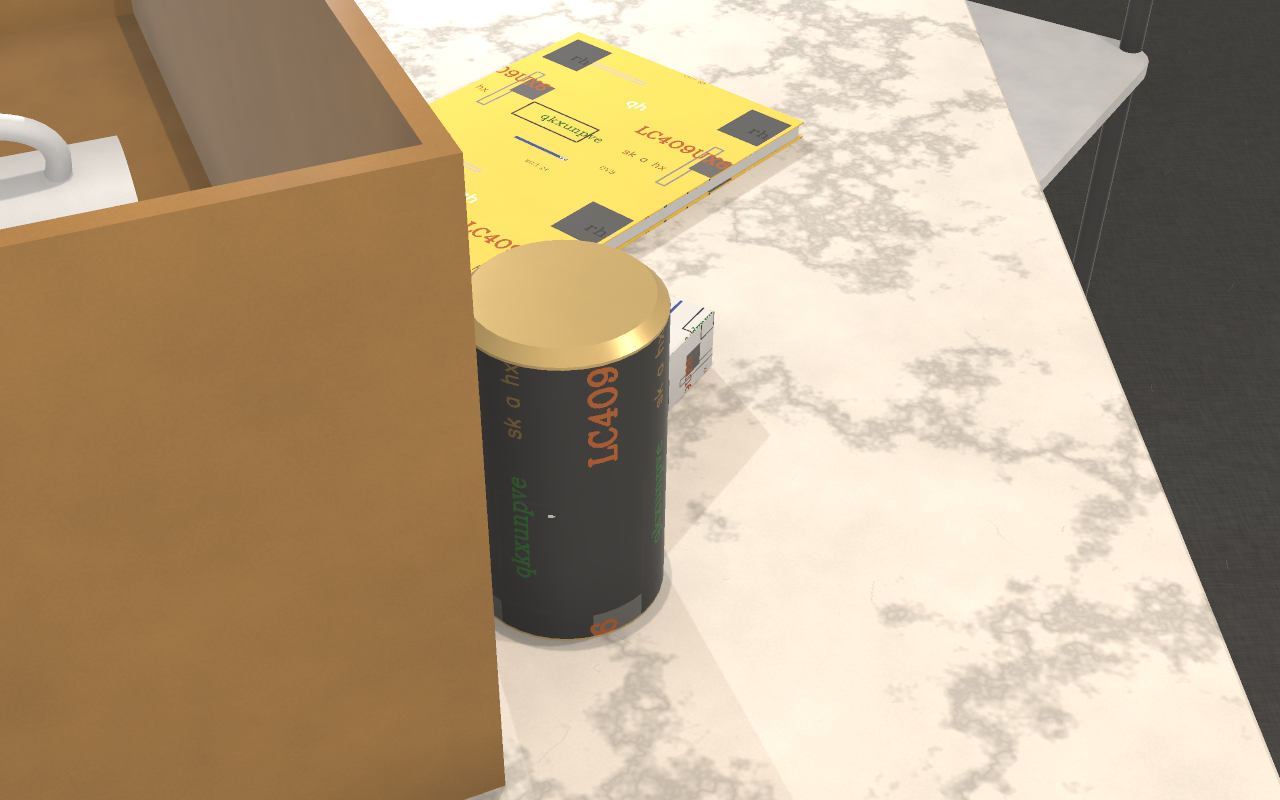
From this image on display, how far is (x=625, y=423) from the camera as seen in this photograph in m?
0.475

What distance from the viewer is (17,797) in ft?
1.322

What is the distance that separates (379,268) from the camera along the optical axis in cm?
35.5

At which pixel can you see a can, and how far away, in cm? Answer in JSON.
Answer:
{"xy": [573, 434], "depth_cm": 47.0}

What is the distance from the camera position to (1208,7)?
10.378 feet

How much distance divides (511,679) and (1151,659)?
213 millimetres

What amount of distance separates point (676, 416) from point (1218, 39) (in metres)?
2.754

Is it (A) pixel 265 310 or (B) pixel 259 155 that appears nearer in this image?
(A) pixel 265 310

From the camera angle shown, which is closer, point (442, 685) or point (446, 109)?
point (442, 685)

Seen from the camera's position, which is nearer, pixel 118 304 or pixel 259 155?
pixel 118 304

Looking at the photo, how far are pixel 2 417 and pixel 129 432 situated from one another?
27mm

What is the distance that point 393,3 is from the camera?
92.4cm

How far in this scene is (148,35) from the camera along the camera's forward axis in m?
0.855

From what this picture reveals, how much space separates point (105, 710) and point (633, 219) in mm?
386

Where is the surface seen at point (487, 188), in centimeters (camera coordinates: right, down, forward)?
(-7.2, -10.0, 74.3)

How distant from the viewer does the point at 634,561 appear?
515 mm

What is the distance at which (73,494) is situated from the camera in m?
0.356

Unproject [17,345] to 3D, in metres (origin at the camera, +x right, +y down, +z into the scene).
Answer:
(-0.130, -0.011, 0.329)
